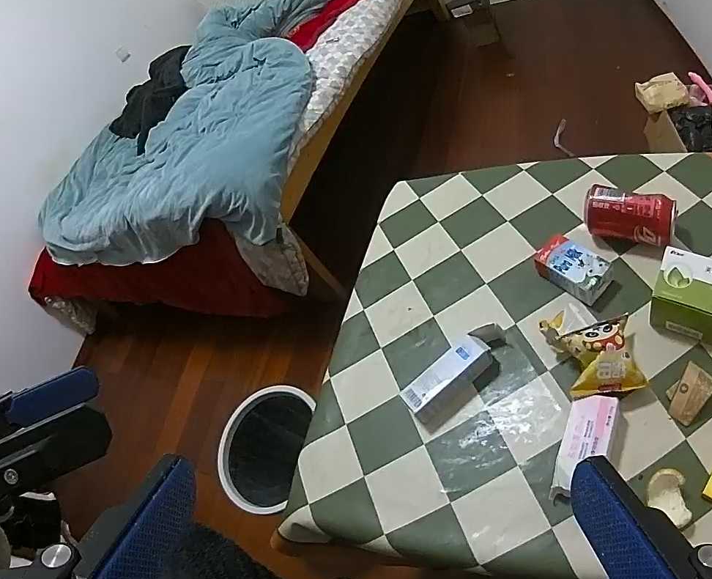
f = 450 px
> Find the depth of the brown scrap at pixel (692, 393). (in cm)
33.6 cm.
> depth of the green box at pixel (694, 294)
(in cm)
35.4 cm.
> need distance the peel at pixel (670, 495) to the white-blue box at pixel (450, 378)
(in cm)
26.1 cm.
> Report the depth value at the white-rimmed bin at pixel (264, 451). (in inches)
35.8 in.
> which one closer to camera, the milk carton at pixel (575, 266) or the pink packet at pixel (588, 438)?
The pink packet.
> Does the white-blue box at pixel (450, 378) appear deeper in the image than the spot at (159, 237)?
Nope.
